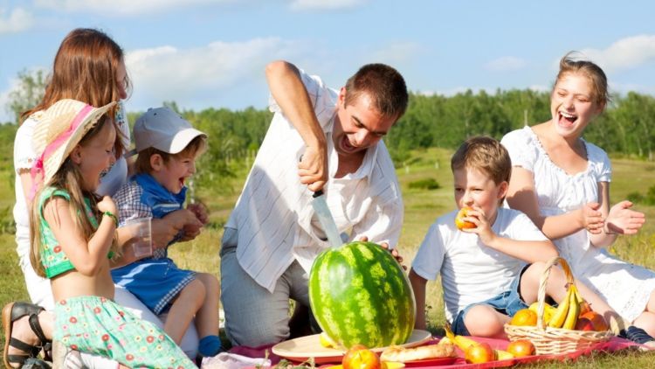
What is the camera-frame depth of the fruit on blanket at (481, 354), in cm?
495.3
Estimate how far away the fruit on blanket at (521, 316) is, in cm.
532.4
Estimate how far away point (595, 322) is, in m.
5.480
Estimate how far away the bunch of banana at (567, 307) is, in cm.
521.1
